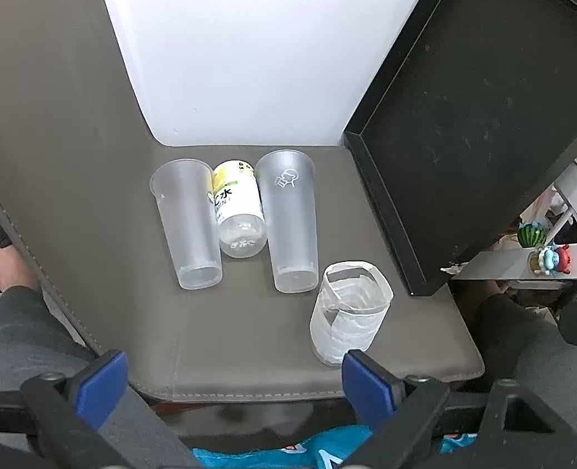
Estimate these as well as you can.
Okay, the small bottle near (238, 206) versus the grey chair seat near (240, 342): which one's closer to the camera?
The grey chair seat
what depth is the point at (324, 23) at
56.9 centimeters
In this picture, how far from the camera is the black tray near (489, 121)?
46.8 centimeters
